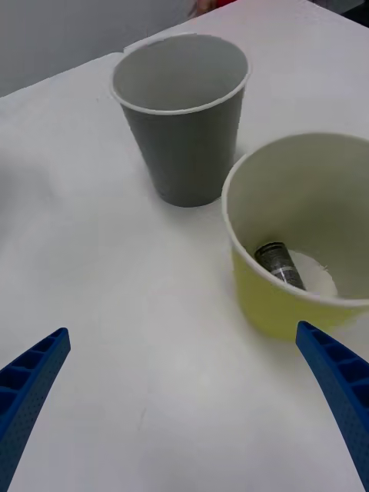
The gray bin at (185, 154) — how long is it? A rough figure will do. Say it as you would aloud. Twenty-seven centimetres.
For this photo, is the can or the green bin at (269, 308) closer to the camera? The green bin.
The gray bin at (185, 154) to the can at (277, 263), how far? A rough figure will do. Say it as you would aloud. Twenty-one centimetres.
